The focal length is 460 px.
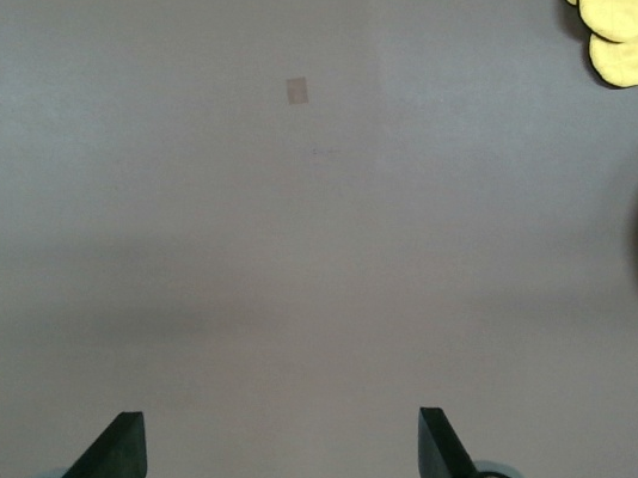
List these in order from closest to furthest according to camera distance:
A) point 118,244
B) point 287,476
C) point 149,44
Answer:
point 149,44 < point 118,244 < point 287,476

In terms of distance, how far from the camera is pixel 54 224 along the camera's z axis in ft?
1.880

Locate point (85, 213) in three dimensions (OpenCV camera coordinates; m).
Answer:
(-0.292, -0.032, 0.572)

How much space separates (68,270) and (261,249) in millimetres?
248

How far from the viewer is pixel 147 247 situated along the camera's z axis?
581 millimetres

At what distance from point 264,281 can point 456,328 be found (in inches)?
10.22

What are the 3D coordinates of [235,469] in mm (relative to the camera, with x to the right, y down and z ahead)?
(-115, 320, 635)

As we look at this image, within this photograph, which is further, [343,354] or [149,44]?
[343,354]

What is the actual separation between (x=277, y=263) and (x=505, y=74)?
0.361 meters

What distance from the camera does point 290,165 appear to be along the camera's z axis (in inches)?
22.39

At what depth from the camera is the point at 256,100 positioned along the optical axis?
0.555 metres

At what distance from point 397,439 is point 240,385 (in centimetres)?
22.8

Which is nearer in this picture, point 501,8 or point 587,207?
point 501,8

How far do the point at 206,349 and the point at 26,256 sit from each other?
0.256 m

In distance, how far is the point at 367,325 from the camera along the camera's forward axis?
60.6 cm

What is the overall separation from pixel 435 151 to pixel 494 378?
1.032ft

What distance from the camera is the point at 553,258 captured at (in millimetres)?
598

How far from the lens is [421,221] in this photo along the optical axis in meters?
0.585

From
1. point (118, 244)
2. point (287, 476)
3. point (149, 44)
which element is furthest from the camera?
point (287, 476)

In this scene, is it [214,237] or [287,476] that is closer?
[214,237]

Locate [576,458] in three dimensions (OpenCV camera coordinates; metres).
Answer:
(0.362, 0.309, 0.647)

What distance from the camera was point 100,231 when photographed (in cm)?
57.6

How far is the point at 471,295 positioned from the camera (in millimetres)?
603
